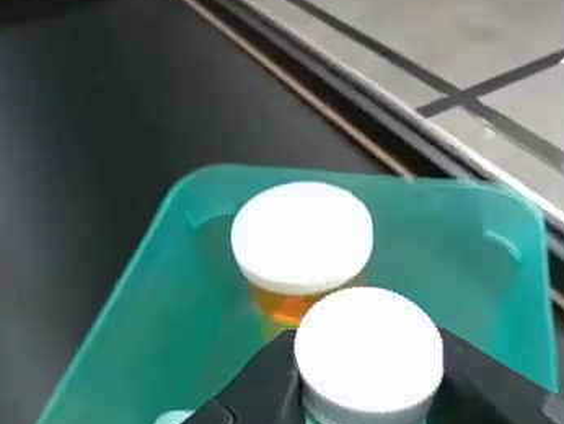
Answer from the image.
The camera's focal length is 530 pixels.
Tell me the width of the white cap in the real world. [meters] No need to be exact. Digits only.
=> 0.05
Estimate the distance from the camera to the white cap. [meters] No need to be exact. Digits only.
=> 0.17
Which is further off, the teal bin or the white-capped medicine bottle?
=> teal bin
